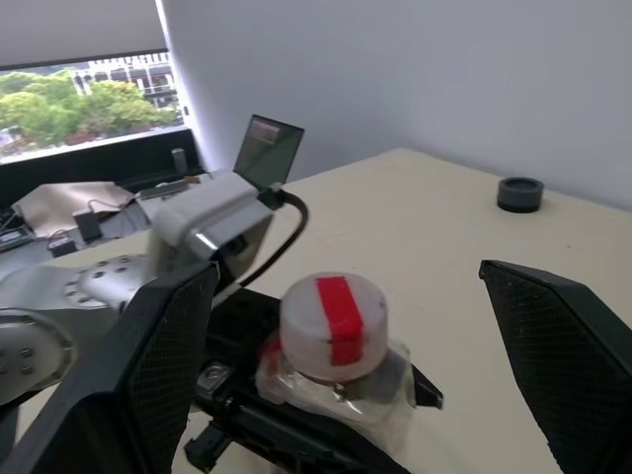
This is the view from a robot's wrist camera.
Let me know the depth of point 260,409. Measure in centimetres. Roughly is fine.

around 15 centimetres

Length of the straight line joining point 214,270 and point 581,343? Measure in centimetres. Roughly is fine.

around 8 centimetres

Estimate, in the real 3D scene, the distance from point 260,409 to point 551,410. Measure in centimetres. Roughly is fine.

around 10 centimetres

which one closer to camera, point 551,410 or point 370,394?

point 551,410

